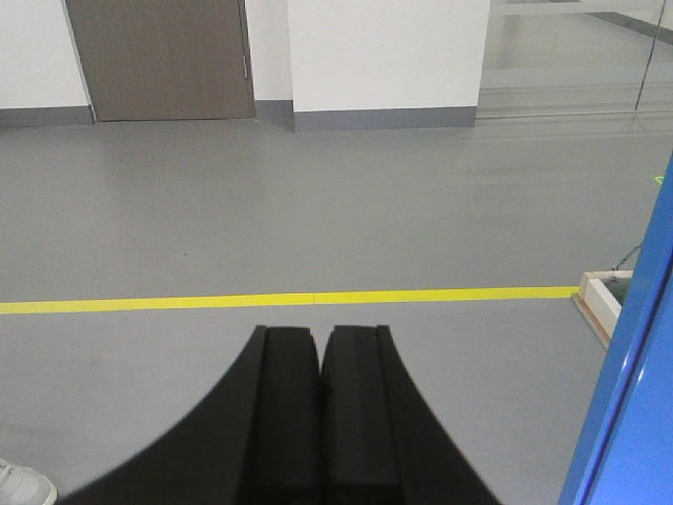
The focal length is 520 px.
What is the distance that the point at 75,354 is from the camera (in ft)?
4.620

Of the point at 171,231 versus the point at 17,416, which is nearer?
the point at 17,416

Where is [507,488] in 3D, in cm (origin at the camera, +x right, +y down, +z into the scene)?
(35.9, 51.0, 103.6)

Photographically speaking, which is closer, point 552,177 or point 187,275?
point 187,275

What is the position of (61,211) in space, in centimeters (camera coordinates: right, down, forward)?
(-105.5, -7.0, 211.3)

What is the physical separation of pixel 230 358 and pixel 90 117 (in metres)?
2.214

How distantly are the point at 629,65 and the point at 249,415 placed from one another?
3251 mm

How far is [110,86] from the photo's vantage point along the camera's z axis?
2930 millimetres

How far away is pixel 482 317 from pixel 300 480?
1475 millimetres

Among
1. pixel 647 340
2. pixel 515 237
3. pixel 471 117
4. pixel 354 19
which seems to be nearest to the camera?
pixel 647 340

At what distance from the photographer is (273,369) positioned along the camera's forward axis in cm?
10.1

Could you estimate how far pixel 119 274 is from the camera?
5.664ft

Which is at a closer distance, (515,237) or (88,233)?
(515,237)

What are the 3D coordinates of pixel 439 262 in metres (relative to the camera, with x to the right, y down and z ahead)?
(0.374, 0.108, 1.710)

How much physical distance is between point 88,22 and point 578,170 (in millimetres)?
2515

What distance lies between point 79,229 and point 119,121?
124.7cm

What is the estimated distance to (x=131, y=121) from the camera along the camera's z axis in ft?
9.952

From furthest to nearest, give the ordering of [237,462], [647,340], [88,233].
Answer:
1. [88,233]
2. [647,340]
3. [237,462]

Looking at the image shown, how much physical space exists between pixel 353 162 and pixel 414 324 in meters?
1.128

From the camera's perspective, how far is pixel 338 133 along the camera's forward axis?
2750 mm

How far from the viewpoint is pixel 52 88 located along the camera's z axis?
2934mm

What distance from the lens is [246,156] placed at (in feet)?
8.343

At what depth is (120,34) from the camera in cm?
278.8
